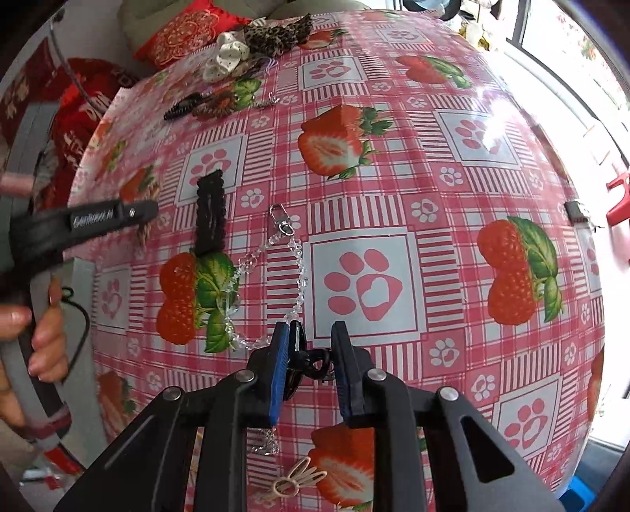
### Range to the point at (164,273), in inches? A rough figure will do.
About 7 in.

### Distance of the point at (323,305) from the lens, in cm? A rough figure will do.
The camera is 15 cm from the point at (323,305).

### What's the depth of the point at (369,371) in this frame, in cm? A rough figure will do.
It's roughly 8 cm from the lens.

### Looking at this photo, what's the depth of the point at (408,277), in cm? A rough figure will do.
Maybe 14 cm.

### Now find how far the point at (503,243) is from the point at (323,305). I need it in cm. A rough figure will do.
Estimated: 14 cm.

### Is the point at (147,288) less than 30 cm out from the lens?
Yes.

